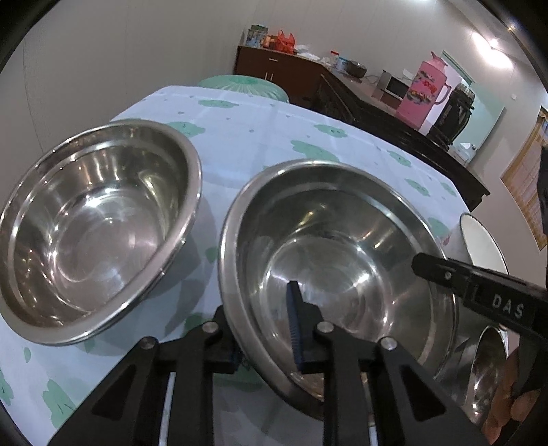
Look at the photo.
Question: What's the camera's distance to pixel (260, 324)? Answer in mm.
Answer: About 126 mm from the camera.

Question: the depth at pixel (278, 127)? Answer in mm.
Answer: About 286 mm from the camera.

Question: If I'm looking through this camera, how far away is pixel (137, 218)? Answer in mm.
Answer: I'd say 148 mm.

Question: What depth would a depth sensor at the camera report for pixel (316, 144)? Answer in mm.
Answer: Roughly 281 mm from the viewpoint.

